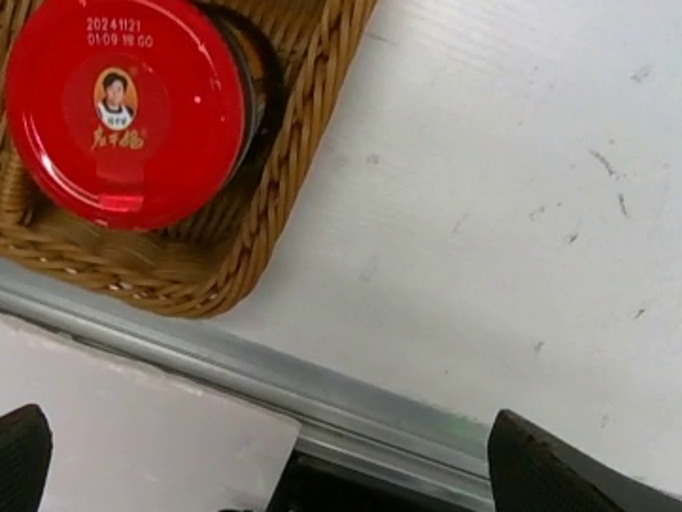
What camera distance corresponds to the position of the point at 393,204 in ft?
1.16

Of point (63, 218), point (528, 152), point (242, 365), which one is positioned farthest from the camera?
point (242, 365)

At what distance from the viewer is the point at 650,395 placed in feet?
1.23

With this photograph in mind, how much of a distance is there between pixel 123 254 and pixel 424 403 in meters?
0.17

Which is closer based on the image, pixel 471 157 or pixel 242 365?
pixel 471 157

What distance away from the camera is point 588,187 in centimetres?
34.8

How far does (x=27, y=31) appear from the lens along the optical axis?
0.20 m

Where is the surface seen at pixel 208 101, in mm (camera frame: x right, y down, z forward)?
(-35, -40, 198)

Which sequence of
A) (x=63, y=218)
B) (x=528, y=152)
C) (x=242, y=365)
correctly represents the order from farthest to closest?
(x=242, y=365) → (x=528, y=152) → (x=63, y=218)

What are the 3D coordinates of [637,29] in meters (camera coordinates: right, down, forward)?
(0.124, -0.094, 0.329)

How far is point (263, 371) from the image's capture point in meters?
0.39

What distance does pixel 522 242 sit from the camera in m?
0.36

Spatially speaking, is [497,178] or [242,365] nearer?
[497,178]

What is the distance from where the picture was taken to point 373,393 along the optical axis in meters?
0.39

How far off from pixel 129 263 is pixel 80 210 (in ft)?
0.34

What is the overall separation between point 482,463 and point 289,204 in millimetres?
201

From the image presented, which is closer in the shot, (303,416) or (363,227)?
(363,227)

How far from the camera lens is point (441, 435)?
0.40 metres

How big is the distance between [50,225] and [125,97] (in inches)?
5.22

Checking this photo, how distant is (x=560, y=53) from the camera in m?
0.33

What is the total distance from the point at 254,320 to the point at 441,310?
9.3 cm

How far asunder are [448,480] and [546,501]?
0.30m

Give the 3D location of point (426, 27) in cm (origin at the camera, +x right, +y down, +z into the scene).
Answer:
(3.6, -9.6, 33.0)
